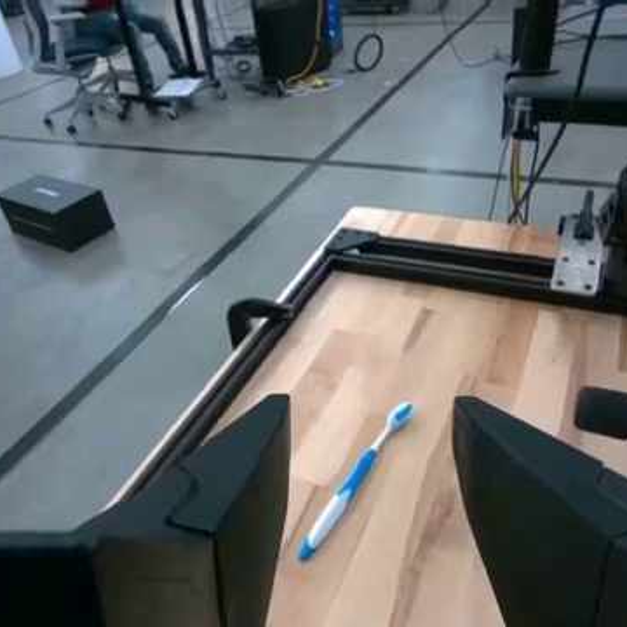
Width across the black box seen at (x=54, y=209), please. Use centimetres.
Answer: 32.2cm
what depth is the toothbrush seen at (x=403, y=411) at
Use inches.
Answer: 21.3in
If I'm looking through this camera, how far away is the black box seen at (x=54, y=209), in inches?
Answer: 102.2in
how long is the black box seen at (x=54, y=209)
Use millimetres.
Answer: 587mm
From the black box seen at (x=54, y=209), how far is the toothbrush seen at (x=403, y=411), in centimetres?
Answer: 250.8cm
